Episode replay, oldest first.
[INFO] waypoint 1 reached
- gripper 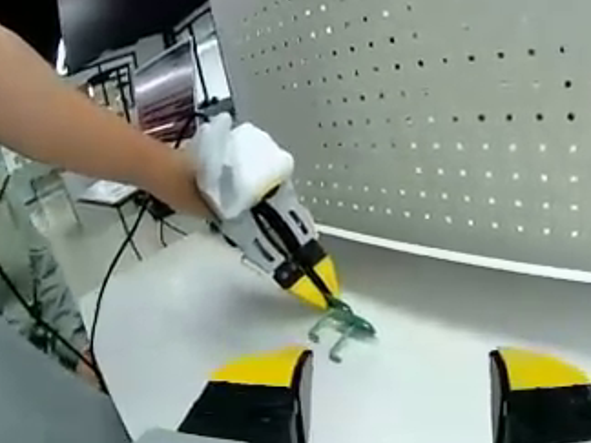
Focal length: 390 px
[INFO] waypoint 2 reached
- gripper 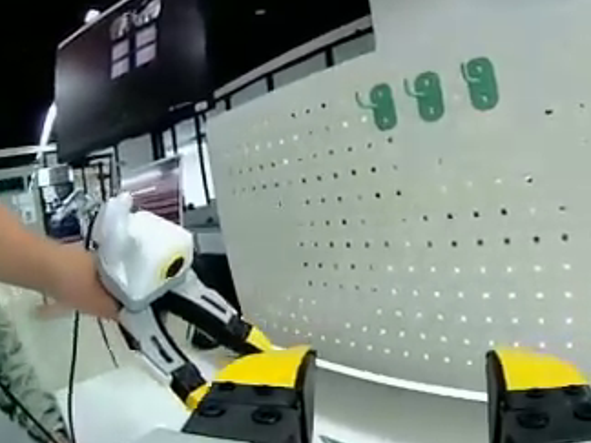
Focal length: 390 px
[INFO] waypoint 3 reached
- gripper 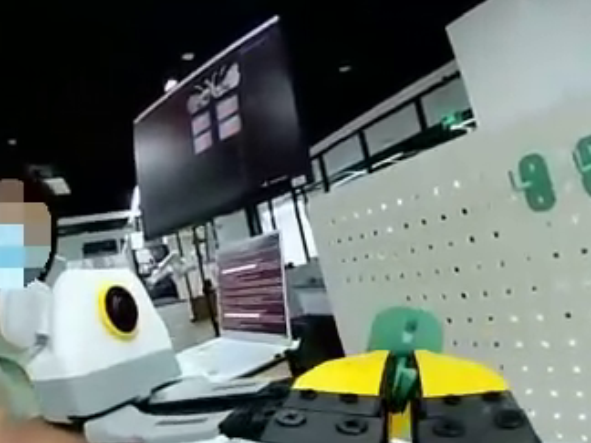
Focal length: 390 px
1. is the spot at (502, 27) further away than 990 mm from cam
yes
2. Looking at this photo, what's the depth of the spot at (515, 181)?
264 mm
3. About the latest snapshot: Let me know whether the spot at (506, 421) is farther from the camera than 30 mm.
yes
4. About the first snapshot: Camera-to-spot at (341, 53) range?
365 mm
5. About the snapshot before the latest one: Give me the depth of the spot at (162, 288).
314 mm
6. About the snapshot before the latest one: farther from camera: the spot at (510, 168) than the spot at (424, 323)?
no
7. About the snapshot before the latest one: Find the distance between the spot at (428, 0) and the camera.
2469 mm
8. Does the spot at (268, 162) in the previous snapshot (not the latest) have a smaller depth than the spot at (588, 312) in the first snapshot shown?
no
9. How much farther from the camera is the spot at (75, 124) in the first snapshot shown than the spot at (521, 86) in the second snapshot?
44 mm
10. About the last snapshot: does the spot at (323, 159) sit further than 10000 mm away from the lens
no
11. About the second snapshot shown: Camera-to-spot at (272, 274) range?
544 mm
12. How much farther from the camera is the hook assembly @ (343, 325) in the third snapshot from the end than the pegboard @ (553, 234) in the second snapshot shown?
90 mm
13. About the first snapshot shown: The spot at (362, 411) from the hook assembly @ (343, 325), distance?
104 mm
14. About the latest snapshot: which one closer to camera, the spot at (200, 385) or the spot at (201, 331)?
the spot at (200, 385)
